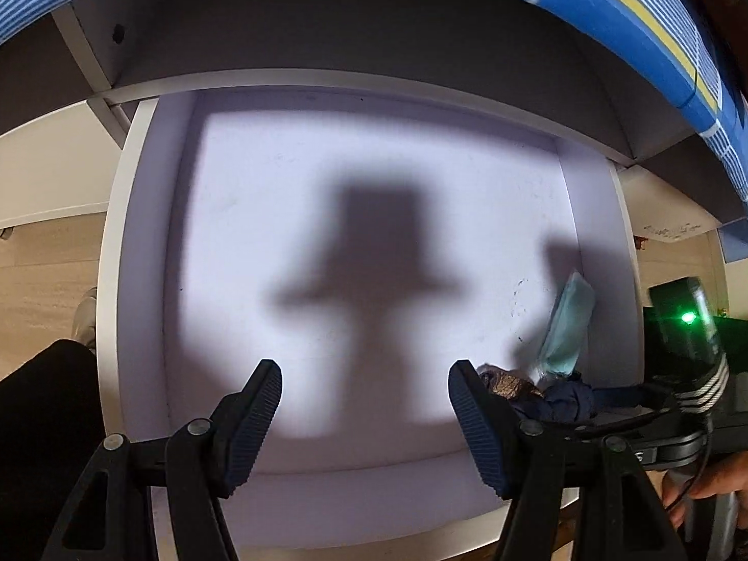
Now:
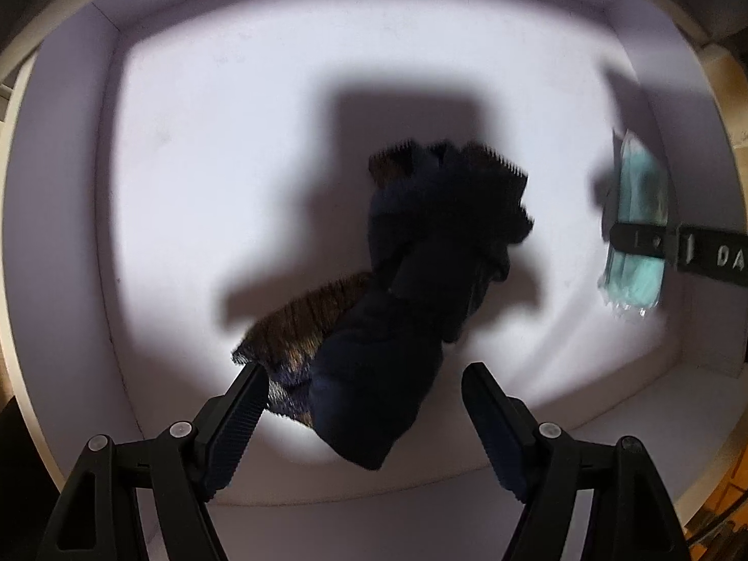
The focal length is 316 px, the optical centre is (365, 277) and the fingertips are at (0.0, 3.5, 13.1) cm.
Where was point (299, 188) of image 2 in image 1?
[321, 255]
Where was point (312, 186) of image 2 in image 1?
[329, 253]
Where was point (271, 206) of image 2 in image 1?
[300, 265]
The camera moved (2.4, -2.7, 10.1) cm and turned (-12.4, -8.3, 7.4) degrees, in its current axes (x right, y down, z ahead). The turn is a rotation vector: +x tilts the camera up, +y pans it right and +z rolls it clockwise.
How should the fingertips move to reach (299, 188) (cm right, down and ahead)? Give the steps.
In image 1: (321, 255)
Lens distortion: small
Without the rotation = (321, 255) rotated by (12.4, 8.3, -7.4) degrees = (359, 188)
Parallax in x = 359 - 299 = 60 px
Pixels from centre = 359 - 365 = -6 px
Depth = (focal length * move right - pixels from centre * move ahead) / parallax = (316 * 2.4 - (-6) * 10.1) / 60 = (758.4 - (-60.6)) / 60 = 819 / 60 = 13.7 cm
Right of the camera: about -3.0 cm
Down from the camera: about -4.0 cm
Offset = (right, down, depth) - fingertips = (-3.0, -4.0, 13.7) - (0.0, 3.5, 13.1) = (-3.0, -7.5, 0.6) cm
If I closed now, would that point be between the fingertips? no
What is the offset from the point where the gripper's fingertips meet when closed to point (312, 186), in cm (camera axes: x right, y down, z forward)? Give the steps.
In image 1: (329, 253)
Lens distortion: small
Without the rotation = (329, 253) rotated by (12.4, 8.3, -7.4) degrees = (367, 185)
Parallax in x = 367 - 312 = 55 px
Pixels from centre = 367 - 365 = 2 px
Depth = (focal length * move right - pixels from centre * move ahead) / parallax = (316 * 2.4 - 2 * 10.1) / 55 = (758.4 - 20.2) / 55 = 738.2 / 55 = 13.4 cm
Right of the camera: about -2.3 cm
Down from the camera: about -4.0 cm
Offset = (right, down, depth) - fingertips = (-2.3, -4.0, 13.4) - (0.0, 3.5, 13.1) = (-2.3, -7.5, 0.3) cm
If I closed now, would that point be between the fingertips? no
